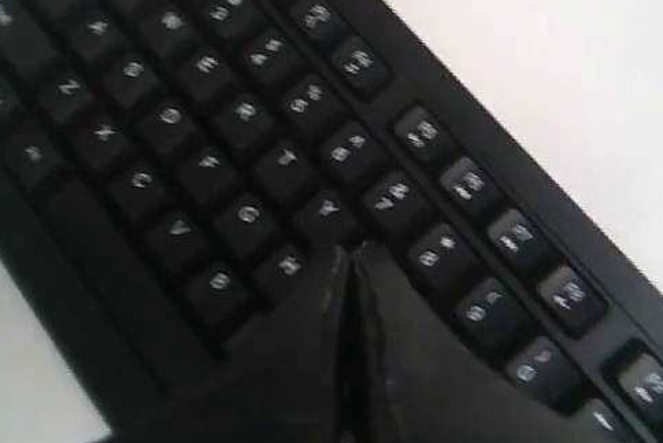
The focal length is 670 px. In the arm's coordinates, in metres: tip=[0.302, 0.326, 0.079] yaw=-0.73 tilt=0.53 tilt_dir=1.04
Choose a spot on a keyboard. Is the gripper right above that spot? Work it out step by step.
Keyboard: at (171, 104)
Going straight down, the gripper lands at: (373, 294)
Error right in the image ≈ -0.061 m
Error up in the image ≈ 0.057 m
Image right, in the arm's axes = (cos(yaw), sin(yaw)) = (cos(-0.73), sin(-0.73)) = (0.745, -0.667)
Image up, in the arm's axes = (-sin(yaw), cos(yaw)) = (0.667, 0.745)
Move = error right · image right + error up · image up = -0.061 · (0.745, -0.667) + 0.057 · (0.667, 0.745) = (-0.007, 0.083) m
New position = tip + move = (0.302, 0.326) + (-0.007, 0.083) = (0.295, 0.409) m
Distance to move = √((-0.007)² + 0.083²) = 0.083 m
Lined up (within 0.02 m)? 0.083 ≥ 0.02, so no
